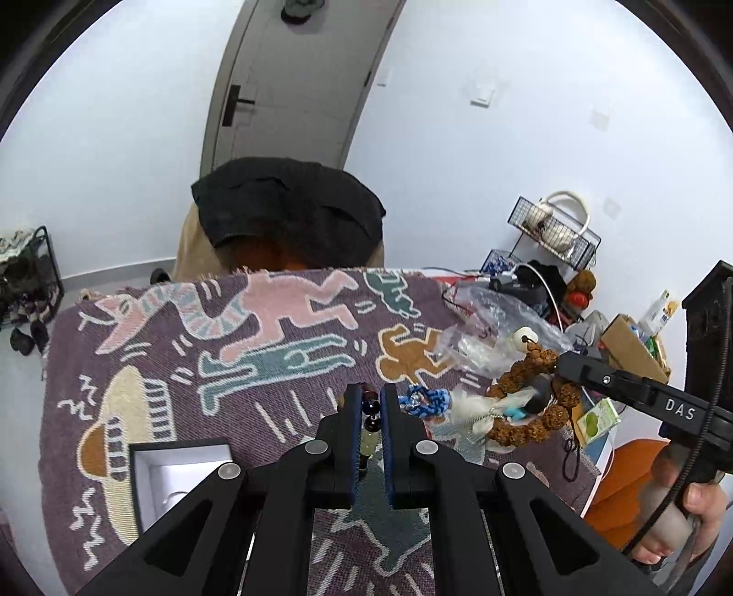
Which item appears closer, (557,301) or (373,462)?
(373,462)

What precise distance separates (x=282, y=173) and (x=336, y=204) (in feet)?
0.48

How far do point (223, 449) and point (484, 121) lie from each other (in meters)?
1.21

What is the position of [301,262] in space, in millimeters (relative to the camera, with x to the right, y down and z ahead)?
(-164, -137, 660)

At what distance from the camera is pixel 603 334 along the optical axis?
1.540 feet

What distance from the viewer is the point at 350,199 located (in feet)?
2.11

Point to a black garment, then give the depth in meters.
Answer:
(289, 216), 0.595 meters

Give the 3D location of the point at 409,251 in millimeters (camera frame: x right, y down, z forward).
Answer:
(190, -311, 1285)

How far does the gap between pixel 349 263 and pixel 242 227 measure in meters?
0.26

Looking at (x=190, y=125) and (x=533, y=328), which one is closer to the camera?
(x=533, y=328)

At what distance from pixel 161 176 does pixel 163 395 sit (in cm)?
139.9

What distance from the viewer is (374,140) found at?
4.384 feet

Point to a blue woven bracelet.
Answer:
[424, 399]

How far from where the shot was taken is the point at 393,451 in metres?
0.08

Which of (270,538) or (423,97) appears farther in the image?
(423,97)

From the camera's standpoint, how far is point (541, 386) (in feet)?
1.20

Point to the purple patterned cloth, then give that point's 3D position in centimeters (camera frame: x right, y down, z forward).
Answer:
(284, 349), at (-11.8, 4.2, 38.1)

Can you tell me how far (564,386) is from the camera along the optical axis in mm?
151

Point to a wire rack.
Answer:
(555,234)

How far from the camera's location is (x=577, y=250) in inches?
24.20

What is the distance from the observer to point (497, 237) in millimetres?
910
